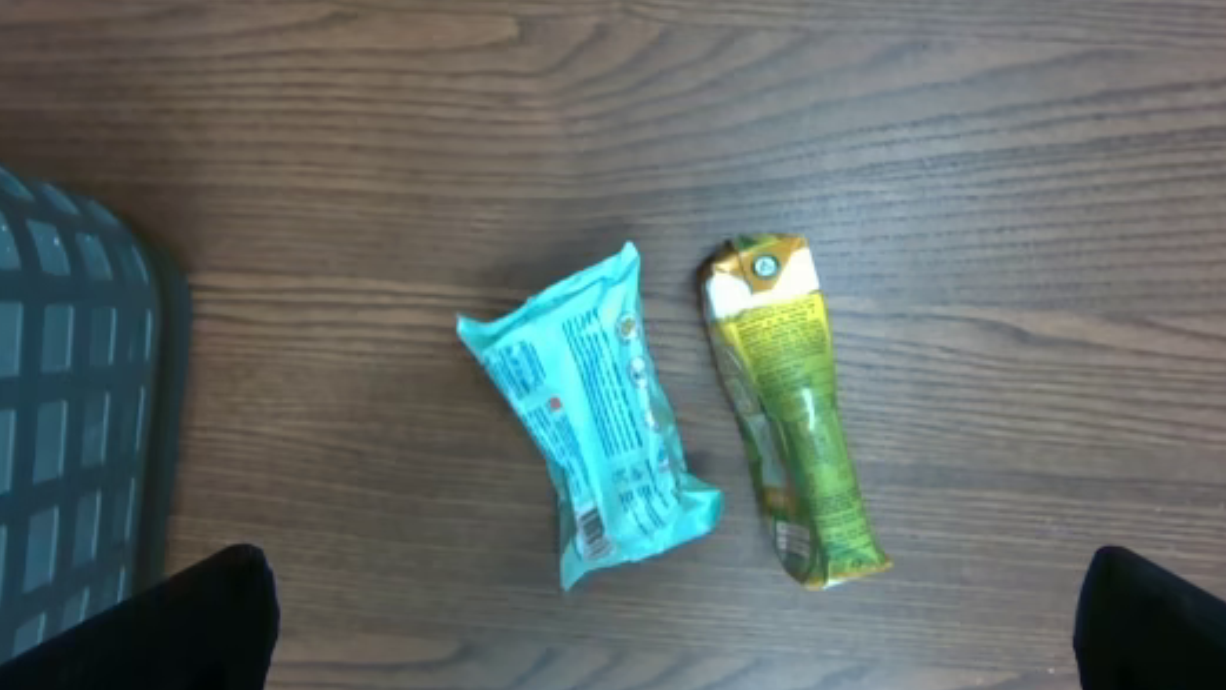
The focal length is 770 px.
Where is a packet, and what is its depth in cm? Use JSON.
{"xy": [561, 354], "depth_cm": 31.7}
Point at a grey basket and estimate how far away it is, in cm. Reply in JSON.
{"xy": [43, 297], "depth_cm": 24.1}
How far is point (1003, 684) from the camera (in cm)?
34.3
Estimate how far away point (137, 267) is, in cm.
29.5
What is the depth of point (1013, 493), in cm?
34.2
